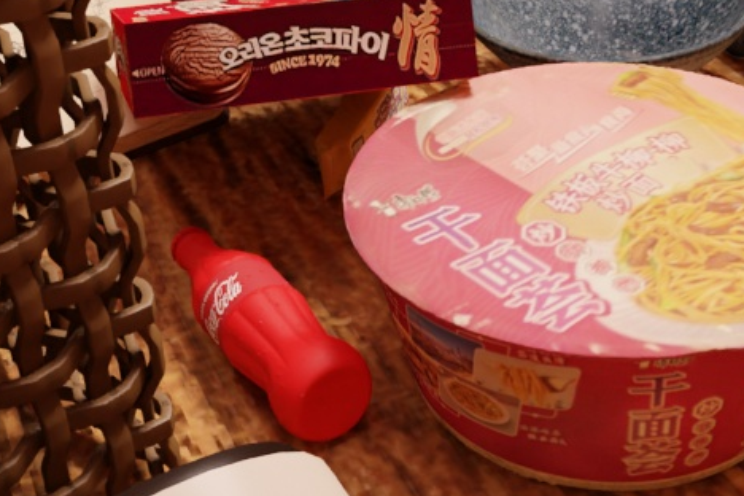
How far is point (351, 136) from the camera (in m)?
0.666
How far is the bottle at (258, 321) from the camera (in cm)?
54.8
